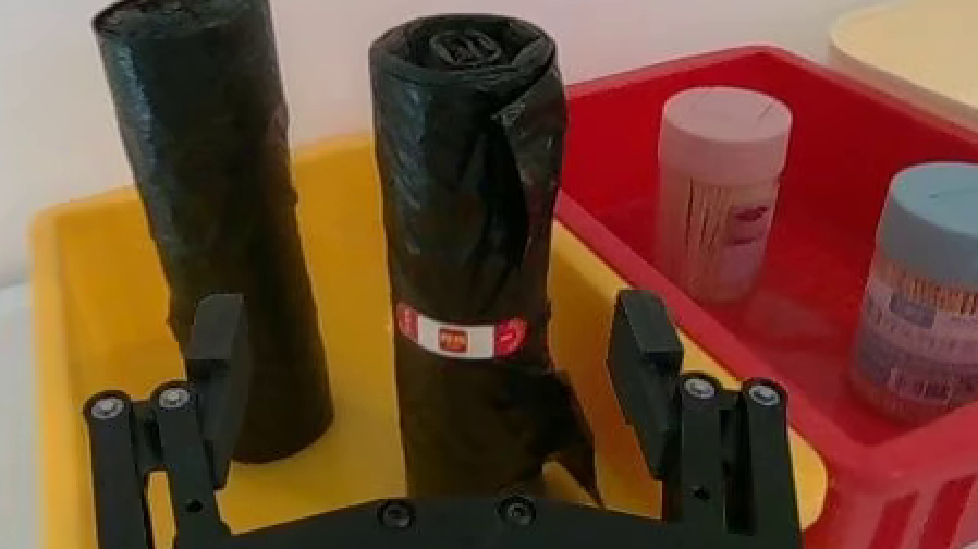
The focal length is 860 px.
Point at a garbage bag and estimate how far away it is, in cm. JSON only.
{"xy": [467, 216], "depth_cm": 21.4}
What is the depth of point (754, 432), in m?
0.147
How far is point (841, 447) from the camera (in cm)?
22.4
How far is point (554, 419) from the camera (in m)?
0.260
